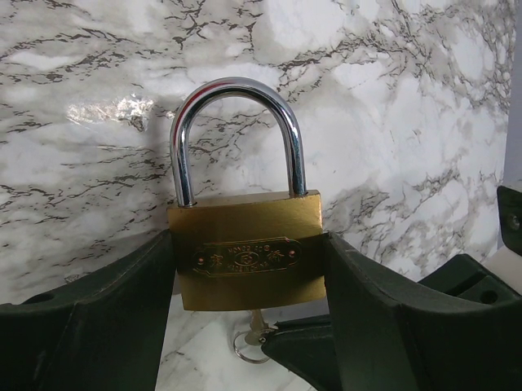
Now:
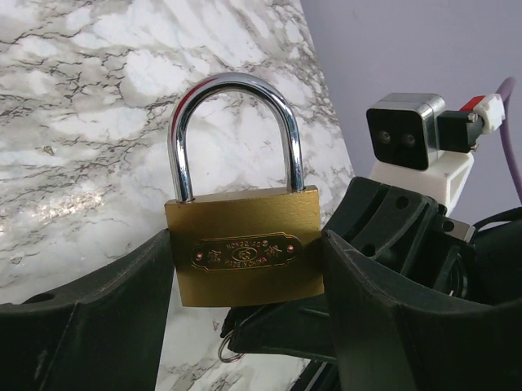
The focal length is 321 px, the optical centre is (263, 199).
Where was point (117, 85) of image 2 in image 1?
[249, 28]
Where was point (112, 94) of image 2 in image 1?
[240, 42]
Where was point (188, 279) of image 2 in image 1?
moved
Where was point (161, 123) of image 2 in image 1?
[294, 92]
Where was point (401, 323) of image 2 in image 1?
on the gripper
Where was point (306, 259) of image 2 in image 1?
moved
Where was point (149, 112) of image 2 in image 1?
[283, 73]
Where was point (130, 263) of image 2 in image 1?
on the gripper
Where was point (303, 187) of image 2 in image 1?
moved
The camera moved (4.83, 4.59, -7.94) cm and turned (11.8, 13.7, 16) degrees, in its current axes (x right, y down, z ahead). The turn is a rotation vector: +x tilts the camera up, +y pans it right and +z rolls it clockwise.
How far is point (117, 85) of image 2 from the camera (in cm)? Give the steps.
In image 1: (249, 28)
Lens distortion: small
Without the rotation = (249, 28) rotated by (-11.8, -13.7, -16) degrees = (138, 119)
Shift in y = 119 - 85 = 34 px
Pixels from centre = 119 - 199 = -80 px
Depth = (focal length · move down - pixels from centre · move ahead) / shift = (321 · 4.59 - (-80) · (-7.94)) / 34 = (1473.39 - 635.2) / 34 = 838.19 / 34 = 24.7 cm
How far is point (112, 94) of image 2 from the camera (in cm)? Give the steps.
In image 1: (240, 42)
Lens distortion: small
Without the rotation = (240, 42) rotated by (-11.8, -13.7, -16) degrees = (132, 133)
Shift in y = 133 - 94 = 39 px
Pixels from centre = 133 - 199 = -66 px
Depth = (focal length · move down - pixels from centre · move ahead) / shift = (321 · 4.59 - (-66) · (-7.94)) / 39 = (1473.39 - 524.04) / 39 = 949.35 / 39 = 24.3 cm
